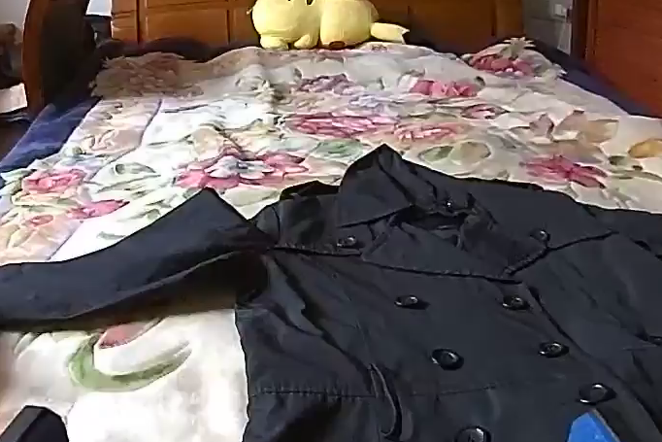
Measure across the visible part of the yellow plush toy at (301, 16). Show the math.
Physical size ≈ 38.8 cm
Edge pixels: (252, 16), (378, 16)
Apparent size = 378 - 252 = 126 px
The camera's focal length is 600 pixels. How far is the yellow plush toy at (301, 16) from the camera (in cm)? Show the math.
Distance from the camera = focal length · physical size / apparent size = 600 · 38.8 / 126 = 184.8 cm
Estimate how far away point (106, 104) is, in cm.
135.7
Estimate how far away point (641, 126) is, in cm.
96.7
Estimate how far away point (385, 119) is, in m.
1.210
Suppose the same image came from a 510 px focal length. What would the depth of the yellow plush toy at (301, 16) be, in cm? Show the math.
Distance from the camera = focal length · physical size / apparent size = 510 · 38.8 / 126 = 157.0 cm
